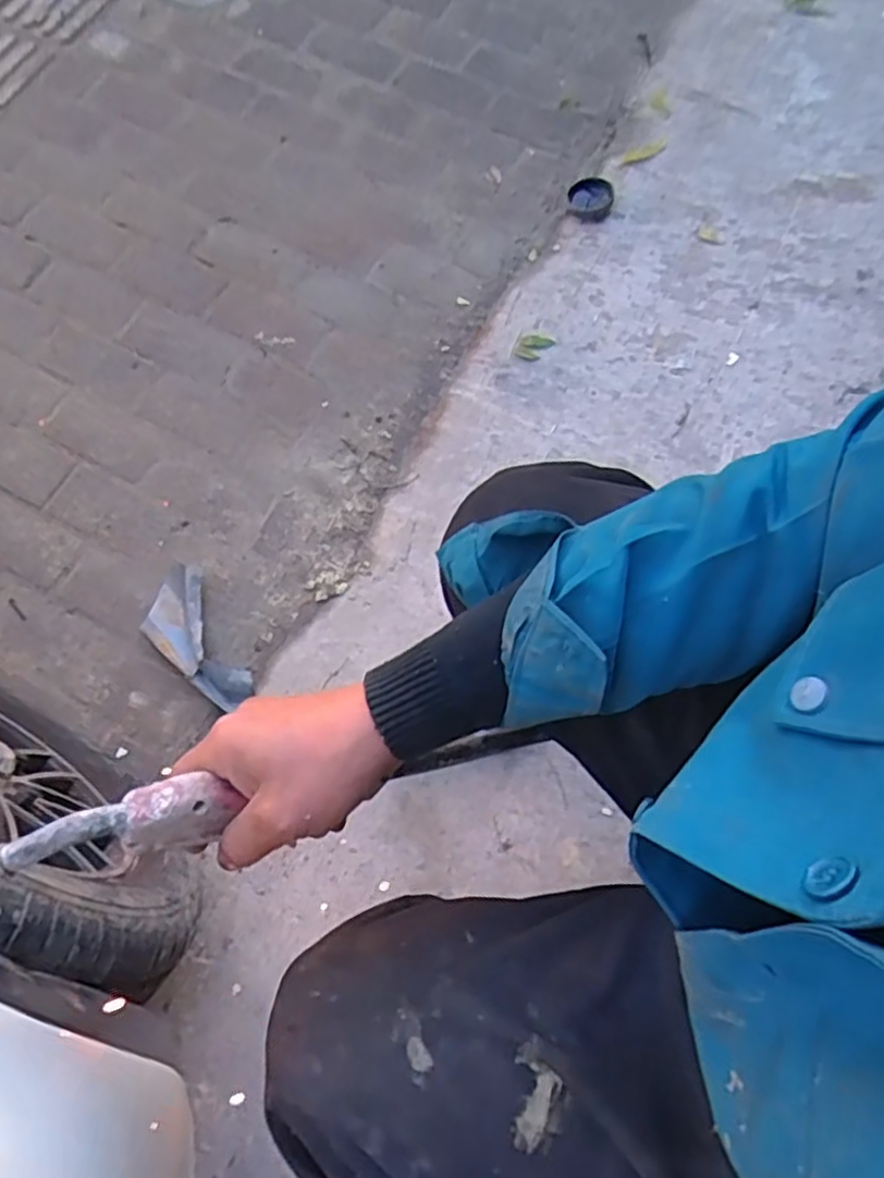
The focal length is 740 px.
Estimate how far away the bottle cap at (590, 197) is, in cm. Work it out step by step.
Edges: (567, 199), (614, 199)
Real span ~ 7.7 cm
Apparent span = 614 - 567 = 47 px
Distance from the camera = focal length * real span / apparent span = 740 * 7.7 / 47 = 121.2 cm
